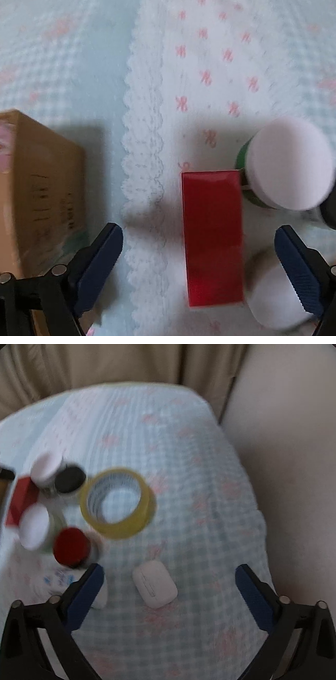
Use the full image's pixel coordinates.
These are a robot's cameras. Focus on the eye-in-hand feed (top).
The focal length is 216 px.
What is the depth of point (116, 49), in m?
0.177
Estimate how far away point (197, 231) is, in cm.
10.5
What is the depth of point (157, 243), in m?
0.156
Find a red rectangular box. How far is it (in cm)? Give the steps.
Location: (213, 235)
Edge pixels: (184, 239), (242, 236)
Span in pixels = sqrt((242 - 184)**2 + (239 - 236)**2) = 58 px
Real span ~ 3.0 cm
Distance = focal length * real span / span in pixels = 216 * 3.0 / 58 = 11.2 cm
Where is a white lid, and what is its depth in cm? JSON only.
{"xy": [291, 165], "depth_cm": 12.2}
